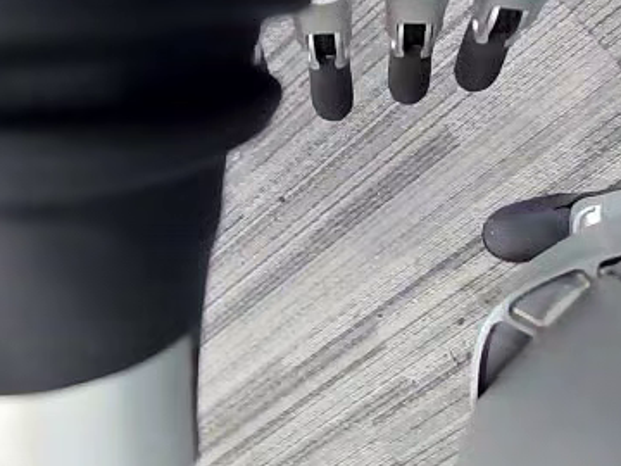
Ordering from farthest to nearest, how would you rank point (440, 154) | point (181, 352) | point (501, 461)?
point (440, 154) > point (501, 461) > point (181, 352)

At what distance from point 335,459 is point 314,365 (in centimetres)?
11.4

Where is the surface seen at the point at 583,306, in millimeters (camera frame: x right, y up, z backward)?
(71, -19, -132)

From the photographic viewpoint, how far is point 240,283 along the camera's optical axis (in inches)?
27.88

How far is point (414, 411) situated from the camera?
0.60m

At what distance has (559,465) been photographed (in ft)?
0.34

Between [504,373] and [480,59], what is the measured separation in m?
0.10

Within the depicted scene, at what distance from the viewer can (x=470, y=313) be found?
1.868 ft

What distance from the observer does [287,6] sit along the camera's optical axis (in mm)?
65

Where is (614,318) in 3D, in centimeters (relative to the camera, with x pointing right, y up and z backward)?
(7.1, -2.0, -11.7)

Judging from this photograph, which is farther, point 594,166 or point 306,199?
point 306,199

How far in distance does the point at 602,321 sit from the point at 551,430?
0.03 meters

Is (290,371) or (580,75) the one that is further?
(290,371)

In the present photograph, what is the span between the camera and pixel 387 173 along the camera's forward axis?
0.61 m

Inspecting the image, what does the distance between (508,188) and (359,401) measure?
303 mm

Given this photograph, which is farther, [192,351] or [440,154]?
[440,154]

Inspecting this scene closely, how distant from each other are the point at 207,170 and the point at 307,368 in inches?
24.56

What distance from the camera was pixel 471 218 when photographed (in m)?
0.57

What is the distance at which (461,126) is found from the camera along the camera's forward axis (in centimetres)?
57.1

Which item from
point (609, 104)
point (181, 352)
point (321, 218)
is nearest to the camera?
point (181, 352)

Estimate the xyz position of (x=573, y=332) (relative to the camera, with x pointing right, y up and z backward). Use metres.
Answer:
(0.067, -0.025, -0.129)

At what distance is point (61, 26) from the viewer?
0.05m

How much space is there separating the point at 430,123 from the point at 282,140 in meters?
0.20
